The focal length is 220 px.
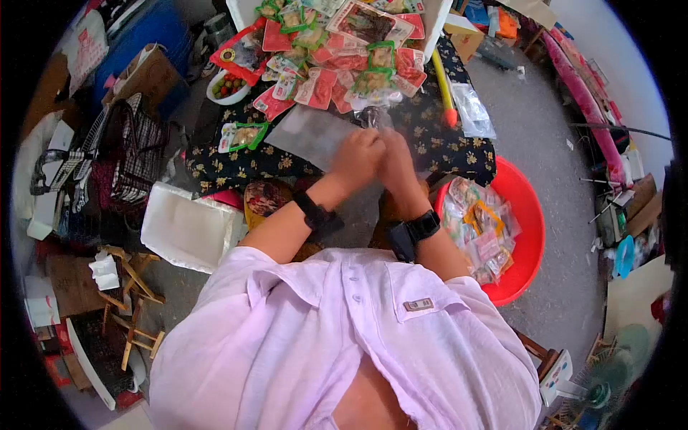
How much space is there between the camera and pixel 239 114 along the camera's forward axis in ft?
1.567

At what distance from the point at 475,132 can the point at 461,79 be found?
0.740 feet

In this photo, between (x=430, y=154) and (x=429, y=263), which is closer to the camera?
(x=429, y=263)

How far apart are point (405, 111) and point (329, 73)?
219 mm

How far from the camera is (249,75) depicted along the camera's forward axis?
1.395 feet

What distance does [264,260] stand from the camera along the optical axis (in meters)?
0.274

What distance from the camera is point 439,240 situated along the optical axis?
1.099ft

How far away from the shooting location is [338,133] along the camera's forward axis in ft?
1.523

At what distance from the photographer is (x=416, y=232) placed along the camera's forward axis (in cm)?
33.6

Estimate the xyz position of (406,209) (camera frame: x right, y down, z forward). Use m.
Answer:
(0.100, -0.009, 0.348)

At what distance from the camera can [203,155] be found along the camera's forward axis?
47.0cm

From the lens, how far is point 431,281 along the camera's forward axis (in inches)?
10.41

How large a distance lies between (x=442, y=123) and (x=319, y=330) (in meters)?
0.524

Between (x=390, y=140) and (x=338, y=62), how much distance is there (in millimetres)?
328

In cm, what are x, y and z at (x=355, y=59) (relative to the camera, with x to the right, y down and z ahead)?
(2.7, -41.1, 47.1)

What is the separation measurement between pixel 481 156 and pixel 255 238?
533 mm

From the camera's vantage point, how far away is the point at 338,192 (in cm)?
34.4

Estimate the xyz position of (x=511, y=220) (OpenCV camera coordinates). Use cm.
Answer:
(85.7, 2.5, 89.7)

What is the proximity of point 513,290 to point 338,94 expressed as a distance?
1.063 metres
